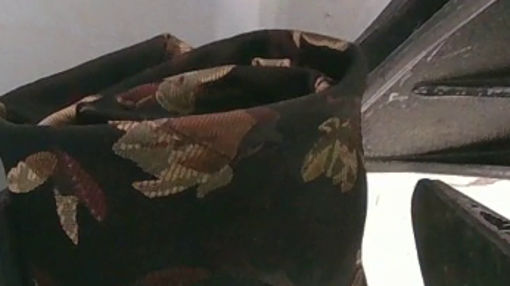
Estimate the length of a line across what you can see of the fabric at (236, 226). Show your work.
True size ~ 7.3 cm
Endpoints: (31, 281), (364, 192)
Size in the image = sqrt((364 - 31)**2 + (281 - 192)**2) = 345 px
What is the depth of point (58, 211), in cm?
12.0
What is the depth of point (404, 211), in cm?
26.5
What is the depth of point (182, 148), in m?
0.118
